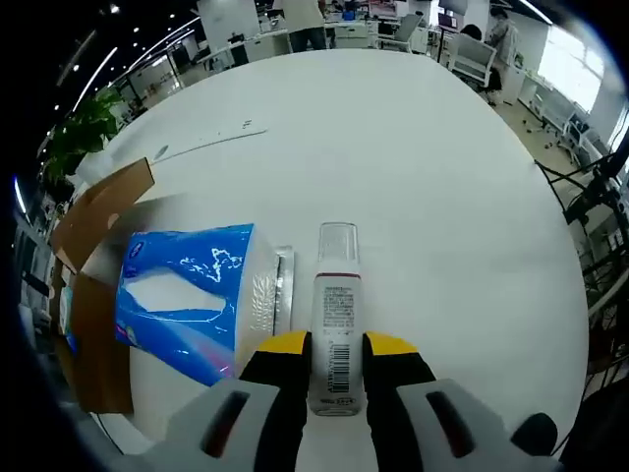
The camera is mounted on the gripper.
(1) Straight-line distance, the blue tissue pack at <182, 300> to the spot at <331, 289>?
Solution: 8.6 centimeters
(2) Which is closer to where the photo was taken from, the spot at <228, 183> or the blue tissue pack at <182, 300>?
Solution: The blue tissue pack at <182, 300>, it seems.
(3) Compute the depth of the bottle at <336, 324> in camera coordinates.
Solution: 10.5 centimeters.
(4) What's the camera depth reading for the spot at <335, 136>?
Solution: Approximately 22.6 centimeters.
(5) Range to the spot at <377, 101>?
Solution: Approximately 26.7 centimeters.
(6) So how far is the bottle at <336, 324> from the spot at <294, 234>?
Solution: The distance is about 8.8 centimeters.
